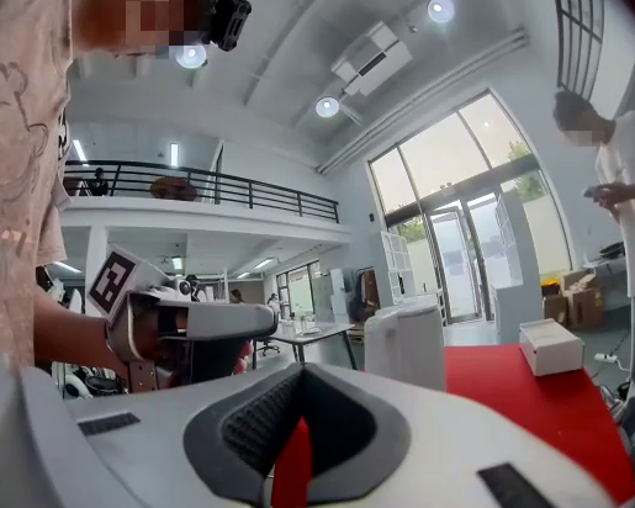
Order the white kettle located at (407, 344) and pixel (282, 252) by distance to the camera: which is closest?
the white kettle located at (407, 344)
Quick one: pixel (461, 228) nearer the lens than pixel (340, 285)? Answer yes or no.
yes
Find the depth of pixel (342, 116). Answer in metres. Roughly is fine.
3.9 metres
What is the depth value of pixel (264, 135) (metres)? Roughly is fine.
3.7 metres
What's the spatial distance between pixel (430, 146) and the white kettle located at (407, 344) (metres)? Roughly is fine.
4.3 metres
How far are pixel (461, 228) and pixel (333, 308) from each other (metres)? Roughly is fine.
2.9 metres
